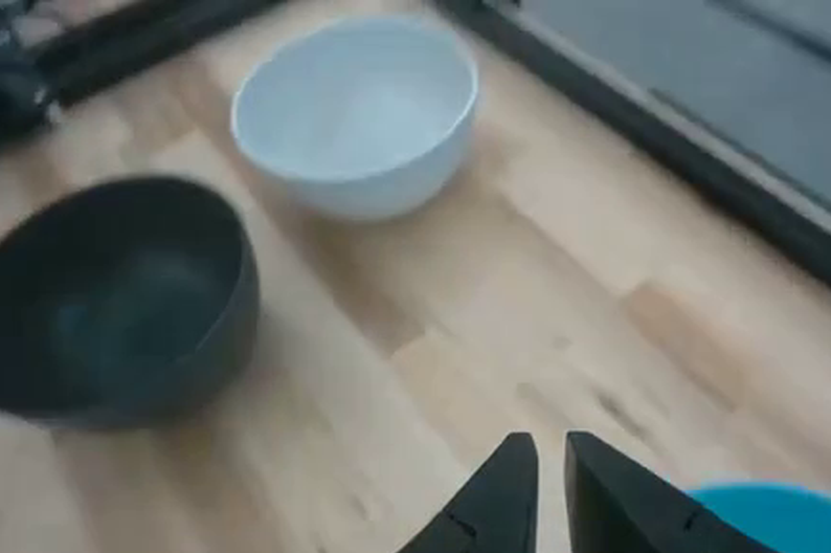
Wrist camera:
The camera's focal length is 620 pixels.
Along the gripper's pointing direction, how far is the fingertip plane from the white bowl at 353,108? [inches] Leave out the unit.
14.9

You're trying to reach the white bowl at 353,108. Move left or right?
left

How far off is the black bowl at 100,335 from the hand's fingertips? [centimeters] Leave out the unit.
34.5

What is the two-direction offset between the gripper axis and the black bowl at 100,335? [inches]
left: 9.3 / down: 2.5

